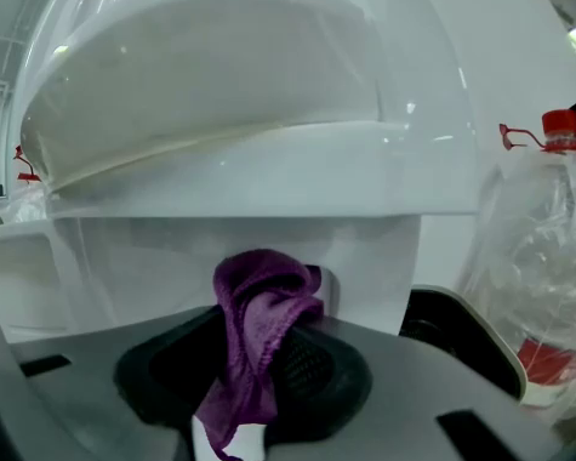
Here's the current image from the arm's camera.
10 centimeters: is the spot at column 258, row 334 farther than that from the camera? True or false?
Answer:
False.
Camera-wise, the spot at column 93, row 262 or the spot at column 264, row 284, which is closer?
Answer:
The spot at column 264, row 284.
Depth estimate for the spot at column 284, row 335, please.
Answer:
7.9 centimeters.
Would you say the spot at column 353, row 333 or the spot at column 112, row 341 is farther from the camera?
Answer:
The spot at column 353, row 333.
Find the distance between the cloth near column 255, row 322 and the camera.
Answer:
8.4 centimeters.
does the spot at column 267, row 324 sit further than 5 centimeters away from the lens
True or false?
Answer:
True.
